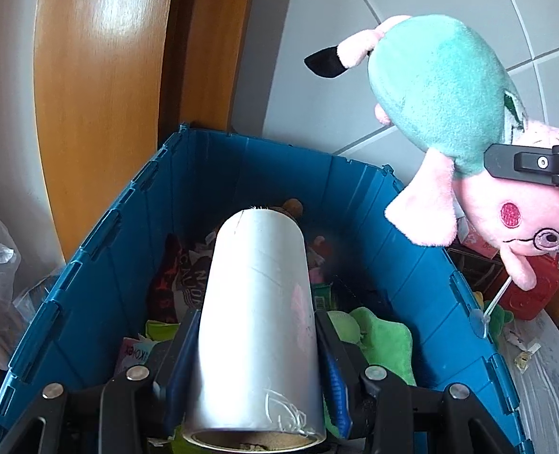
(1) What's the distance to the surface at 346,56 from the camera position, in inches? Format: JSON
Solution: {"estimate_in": 6.2}
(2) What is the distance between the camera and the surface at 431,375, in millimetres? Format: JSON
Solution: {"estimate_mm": 278}
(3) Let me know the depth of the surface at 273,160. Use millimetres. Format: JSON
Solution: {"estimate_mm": 529}
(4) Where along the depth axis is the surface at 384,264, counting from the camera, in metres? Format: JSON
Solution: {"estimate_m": 0.457}
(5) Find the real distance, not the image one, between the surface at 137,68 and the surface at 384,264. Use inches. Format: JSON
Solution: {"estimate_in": 20.3}
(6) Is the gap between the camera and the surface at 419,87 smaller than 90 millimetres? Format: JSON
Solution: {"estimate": false}
